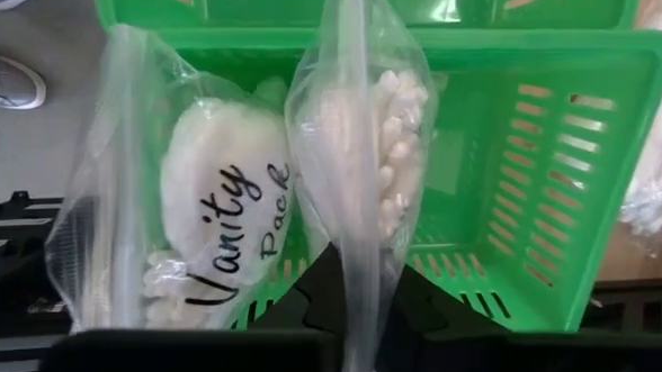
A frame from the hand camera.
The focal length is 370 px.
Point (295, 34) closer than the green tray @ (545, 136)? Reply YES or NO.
YES
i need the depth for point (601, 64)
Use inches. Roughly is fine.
5in from the camera.
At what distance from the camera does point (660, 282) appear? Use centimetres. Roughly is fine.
Looks like 20cm.
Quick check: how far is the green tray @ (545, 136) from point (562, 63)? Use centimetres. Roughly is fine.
The distance is about 3cm.
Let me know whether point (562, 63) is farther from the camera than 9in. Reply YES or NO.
NO
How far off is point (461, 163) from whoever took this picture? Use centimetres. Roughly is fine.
I'd say 18cm.
